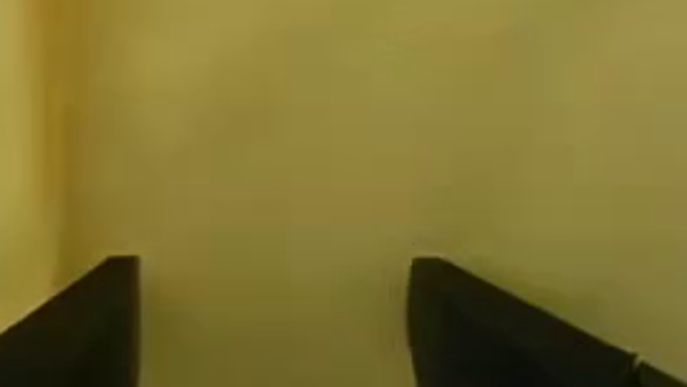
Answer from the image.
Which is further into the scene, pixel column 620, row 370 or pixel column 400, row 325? Pixel column 400, row 325
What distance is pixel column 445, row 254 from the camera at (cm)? 11.7 cm
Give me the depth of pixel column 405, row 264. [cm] 11.8 cm
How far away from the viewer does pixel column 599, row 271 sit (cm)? 11.6 cm
